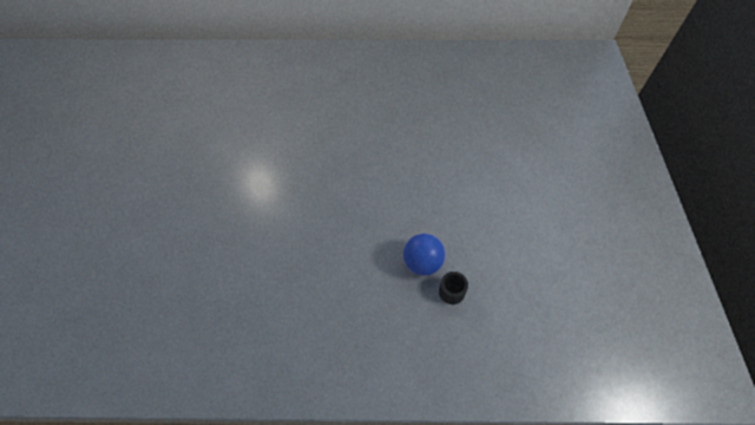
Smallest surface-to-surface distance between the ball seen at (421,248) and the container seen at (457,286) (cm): 1.1 cm
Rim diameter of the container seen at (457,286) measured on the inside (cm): 2.7 cm
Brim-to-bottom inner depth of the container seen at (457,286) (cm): 2.4 cm
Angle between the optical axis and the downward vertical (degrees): 32°
